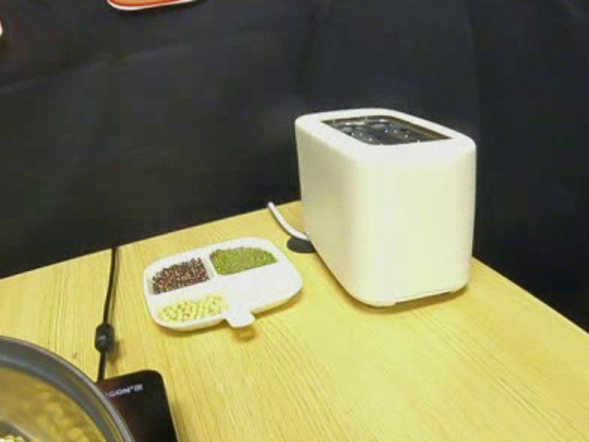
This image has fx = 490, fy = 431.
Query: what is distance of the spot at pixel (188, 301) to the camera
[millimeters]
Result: 467 millimeters or so.
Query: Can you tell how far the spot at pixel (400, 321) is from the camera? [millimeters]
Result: The depth is 421 millimeters.
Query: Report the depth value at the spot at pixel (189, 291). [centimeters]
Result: Estimated at 48.2 centimeters.
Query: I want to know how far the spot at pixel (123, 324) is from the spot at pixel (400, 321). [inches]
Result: 11.0 inches or so.
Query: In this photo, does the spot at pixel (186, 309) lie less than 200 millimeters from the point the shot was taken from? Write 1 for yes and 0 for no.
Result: 0
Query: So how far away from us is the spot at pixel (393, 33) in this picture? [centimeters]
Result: 82.6 centimeters from the camera.
